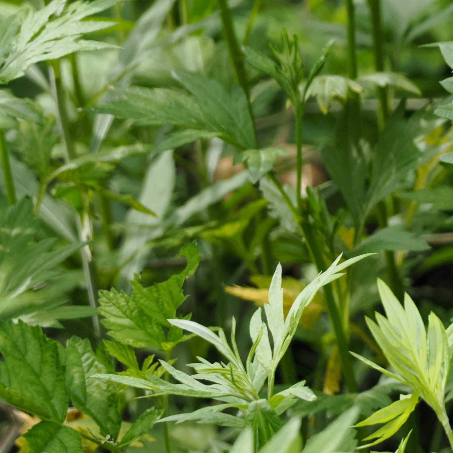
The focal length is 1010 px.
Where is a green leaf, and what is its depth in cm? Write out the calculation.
Position in the image: (188, 108)
Edge pixels: (92, 108), (250, 118)
Span in the image = √((250 - 92)² + (118 - 108)²) = 158 px
True span ≈ 8.3 cm
Depth = focal length · true span / span in the image = 1010 · 8.3 / 158 = 53.1 cm
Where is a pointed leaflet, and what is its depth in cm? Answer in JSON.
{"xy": [43, 37], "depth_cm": 51.0}
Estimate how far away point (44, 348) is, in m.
0.454
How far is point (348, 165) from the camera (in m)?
0.608
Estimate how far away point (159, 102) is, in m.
0.520
